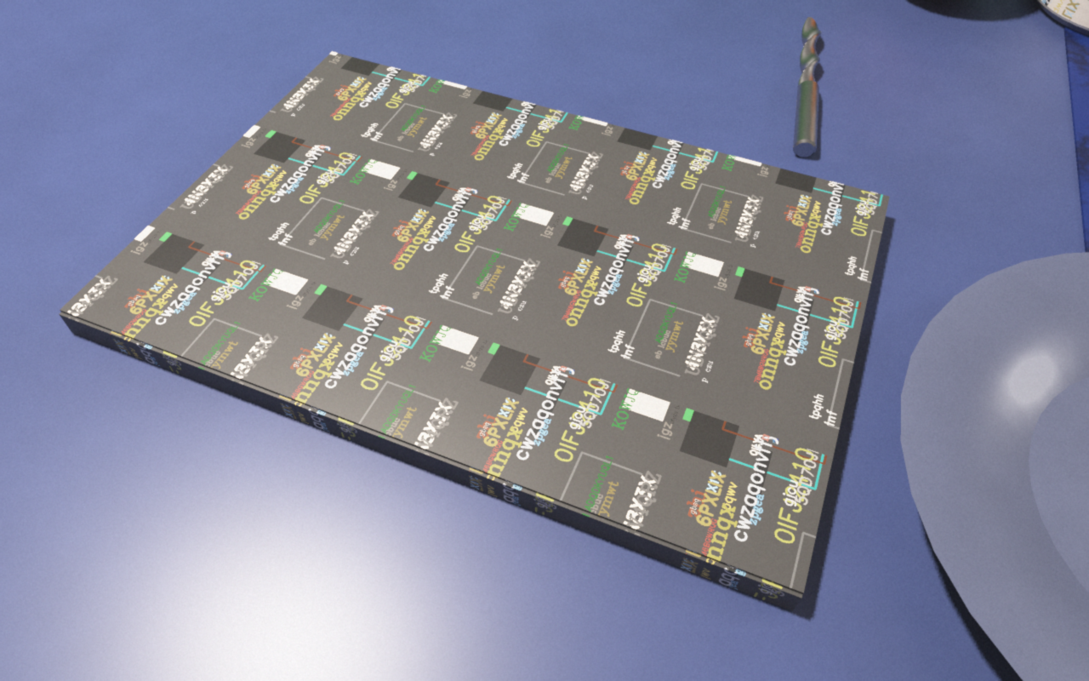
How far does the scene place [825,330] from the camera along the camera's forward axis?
24.8 centimetres

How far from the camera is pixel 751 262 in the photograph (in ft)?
0.873

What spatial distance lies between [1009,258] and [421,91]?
229mm

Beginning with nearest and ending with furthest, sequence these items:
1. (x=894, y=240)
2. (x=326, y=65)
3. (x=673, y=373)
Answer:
(x=673, y=373) < (x=894, y=240) < (x=326, y=65)

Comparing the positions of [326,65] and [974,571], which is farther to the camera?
[326,65]

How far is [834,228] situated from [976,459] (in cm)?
9.4

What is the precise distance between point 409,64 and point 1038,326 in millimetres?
264

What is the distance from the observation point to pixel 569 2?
1.273 ft

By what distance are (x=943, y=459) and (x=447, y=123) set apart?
0.209m

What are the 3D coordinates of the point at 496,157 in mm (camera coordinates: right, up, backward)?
(-18, 68, -299)

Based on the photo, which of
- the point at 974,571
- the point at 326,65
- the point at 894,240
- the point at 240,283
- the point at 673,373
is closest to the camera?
the point at 974,571

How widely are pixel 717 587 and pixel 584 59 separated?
24.3 centimetres

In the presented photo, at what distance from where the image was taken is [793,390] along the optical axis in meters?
0.234

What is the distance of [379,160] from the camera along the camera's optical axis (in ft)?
0.972

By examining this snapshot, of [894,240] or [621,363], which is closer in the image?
[621,363]

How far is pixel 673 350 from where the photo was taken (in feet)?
0.796

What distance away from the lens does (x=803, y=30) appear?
365 mm

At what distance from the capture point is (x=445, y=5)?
385 millimetres

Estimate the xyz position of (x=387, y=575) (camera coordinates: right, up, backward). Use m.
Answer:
(-0.041, -0.061, -0.208)

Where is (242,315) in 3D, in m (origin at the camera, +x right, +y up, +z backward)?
(-0.094, 0.008, -0.249)

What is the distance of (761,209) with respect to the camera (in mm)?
282

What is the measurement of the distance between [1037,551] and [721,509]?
0.264 ft

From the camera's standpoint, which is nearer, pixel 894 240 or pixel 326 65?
pixel 894 240
